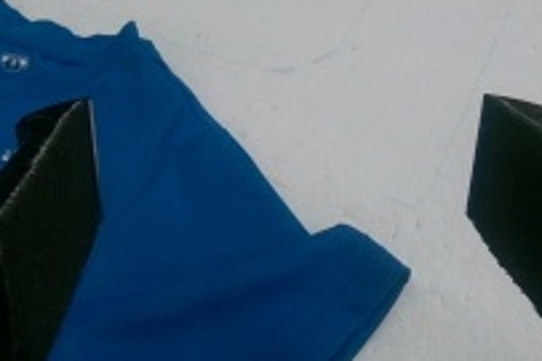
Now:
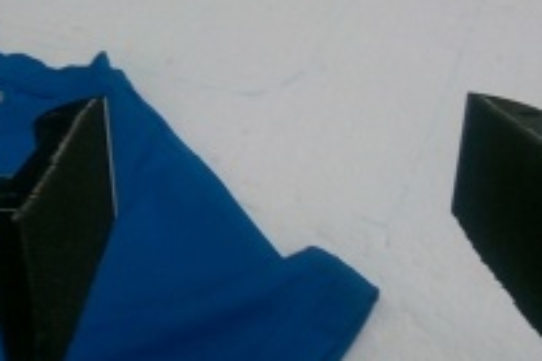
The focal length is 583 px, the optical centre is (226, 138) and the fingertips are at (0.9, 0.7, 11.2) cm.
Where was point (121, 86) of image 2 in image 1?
[150, 57]
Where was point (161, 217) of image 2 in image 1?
[187, 190]
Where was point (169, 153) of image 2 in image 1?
[196, 126]
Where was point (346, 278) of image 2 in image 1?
[377, 257]
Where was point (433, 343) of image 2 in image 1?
[463, 327]
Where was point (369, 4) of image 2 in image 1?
out of view
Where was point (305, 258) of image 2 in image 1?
[334, 236]
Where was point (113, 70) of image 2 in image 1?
[142, 41]
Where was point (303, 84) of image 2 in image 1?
[333, 63]
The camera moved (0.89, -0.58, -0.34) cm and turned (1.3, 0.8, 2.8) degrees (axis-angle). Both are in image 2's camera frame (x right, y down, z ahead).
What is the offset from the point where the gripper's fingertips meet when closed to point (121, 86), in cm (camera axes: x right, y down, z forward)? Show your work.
In image 1: (150, 57)
Lens distortion: small
Without the rotation = (150, 57) rotated by (-1.3, -0.8, -2.8) degrees = (138, 74)
Disparity in x = 138 − 121 = 17 px
Pixels from centre = 138 − 226 = -88 px
Depth = (focal length × move right − pixels from centre × move ahead) ÷ disparity = (583 × 0.89 − (-88) × (-0.34)) ÷ 17 = (518.87 − 29.92) ÷ 17 = 488.95 ÷ 17 = 28.8 cm
Right of the camera = (x − centre x) × depth ÷ focal length = (121 − 226) × 28.8 ÷ 583 = -5.2 cm
Down from the camera = (y − centre y) × depth ÷ focal length = (86 − 138) × 28.8 ÷ 583 = -2.6 cm
From the fingertips = (right, down, depth) − fingertips = (-5.2, -2.6, 28.8) − (0.9, 0.7, 11.2) = (-6.1, -3.3, 17.6) cm
Between the fingers? no
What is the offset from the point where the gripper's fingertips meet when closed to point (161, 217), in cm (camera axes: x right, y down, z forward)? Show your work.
In image 1: (187, 190)
Lens distortion: small
Without the rotation = (187, 190) rotated by (-1.3, -0.8, -2.8) degrees = (182, 205)
Disparity in x = 182 − 161 = 21 px
Pixels from centre = 182 − 226 = -44 px
Depth = (focal length × move right − pixels from centre × move ahead) ÷ disparity = (583 × 0.89 − (-44) × (-0.34)) ÷ 21 = (518.87 − 14.96) ÷ 21 = 503.91 ÷ 21 = 24.0 cm
Right of the camera = (x − centre x) × depth ÷ focal length = (161 − 226) × 24.0 ÷ 583 = -2.7 cm
Down from the camera = (y − centre y) × depth ÷ focal length = (217 − 138) × 24.0 ÷ 583 = 3.3 cm
From the fingertips = (right, down, depth) − fingertips = (-2.7, 3.3, 24.0) − (0.9, 0.7, 11.2) = (-3.6, 2.6, 12.8) cm
Between the fingers? no
